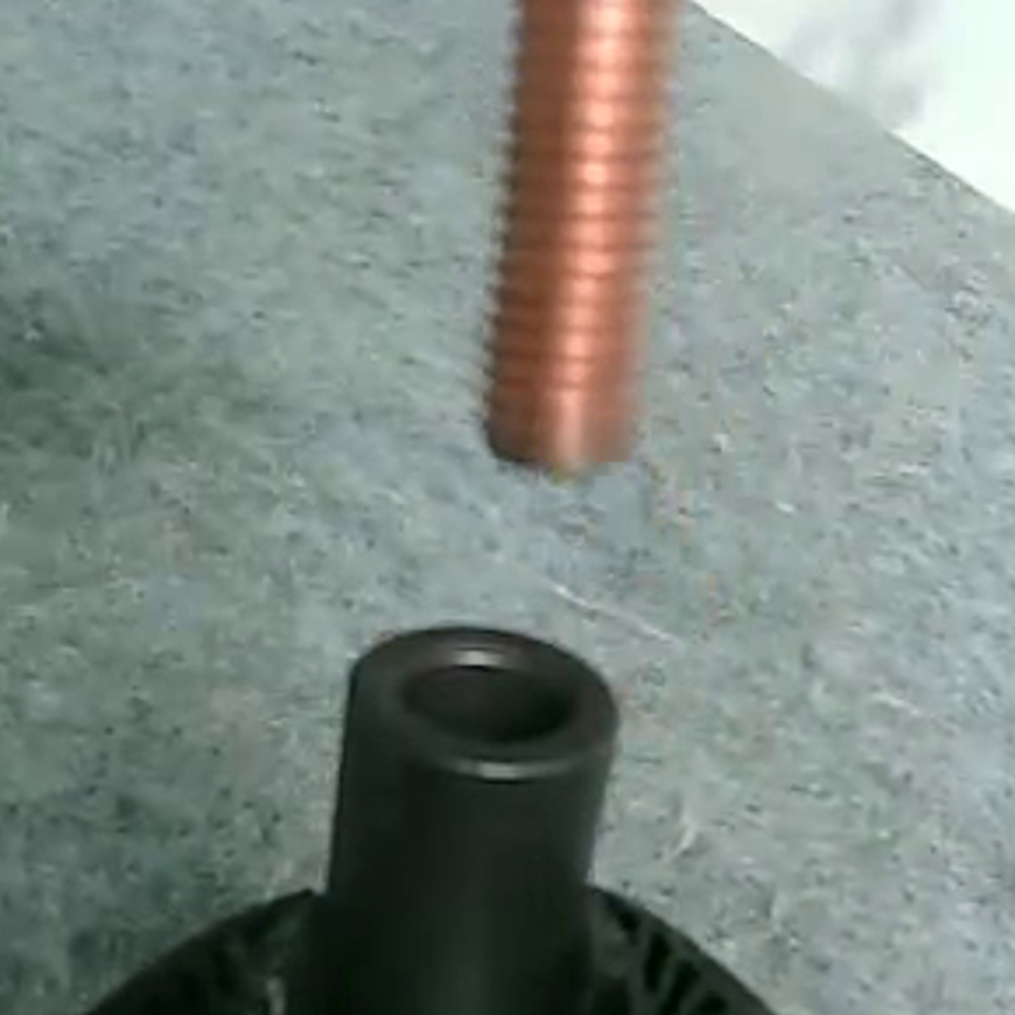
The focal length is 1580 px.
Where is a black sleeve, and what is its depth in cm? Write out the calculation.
Position in the image: (467, 880)
Edges: (326, 880), (590, 909)
Apparent span = sqrt((590 - 326)^2 + (909 - 880)^2) = 266 px
True span ≈ 2.0 cm
Depth = focal length * true span / apparent span = 1580 * 2.0 / 266 = 11.9 cm
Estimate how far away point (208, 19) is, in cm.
39.4
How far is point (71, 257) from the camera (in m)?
0.309
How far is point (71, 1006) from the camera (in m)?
0.202
